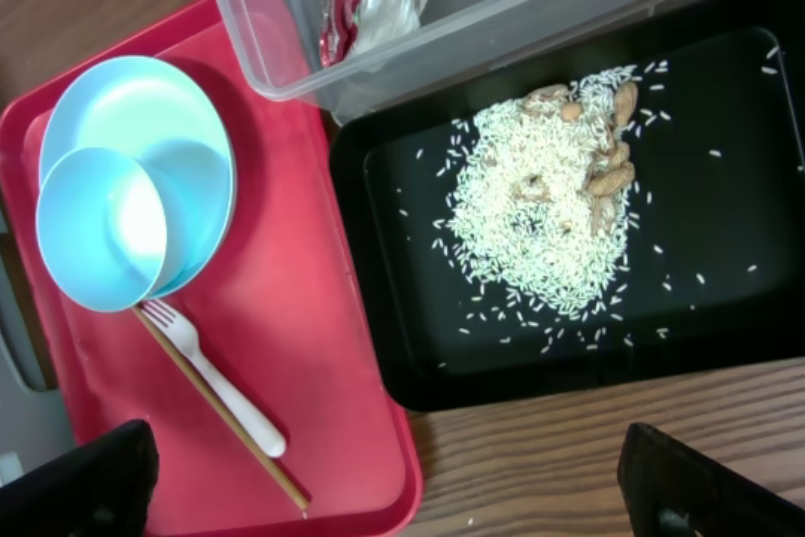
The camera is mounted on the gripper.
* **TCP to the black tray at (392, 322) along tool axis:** 0.213 m
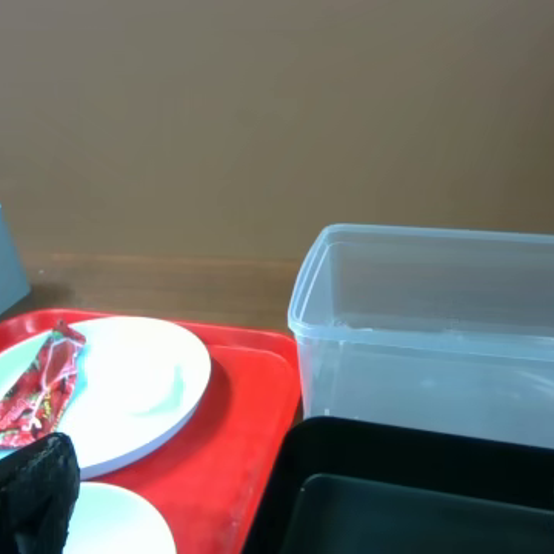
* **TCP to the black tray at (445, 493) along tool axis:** 0.154 m
